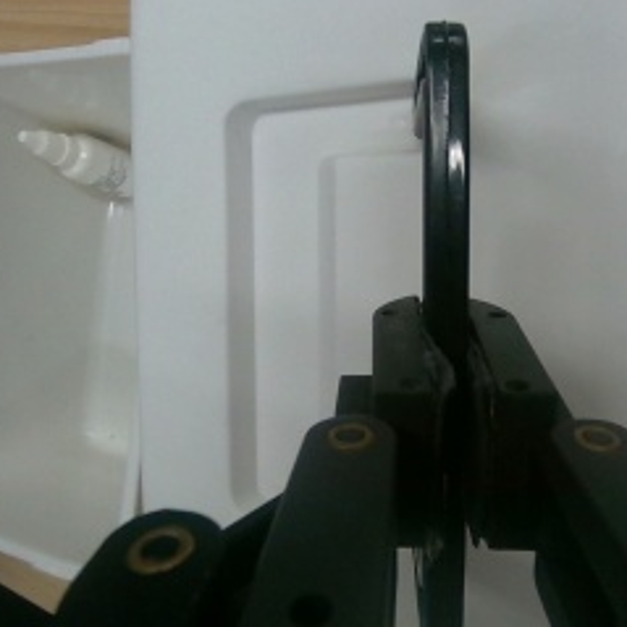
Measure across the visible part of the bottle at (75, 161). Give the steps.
True size ≈ 3.0 cm
Edges: (68, 180), (85, 136)
Size in the image = √((85 − 68)² + (180 − 136)²) = 47 px
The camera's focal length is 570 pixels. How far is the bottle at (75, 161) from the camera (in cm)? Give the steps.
Depth = focal length × true size / size in the image = 570 × 3.0 / 47 = 36.4 cm
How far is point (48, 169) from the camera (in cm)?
35.9
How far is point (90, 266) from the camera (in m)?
0.397
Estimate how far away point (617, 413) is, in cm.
16.5
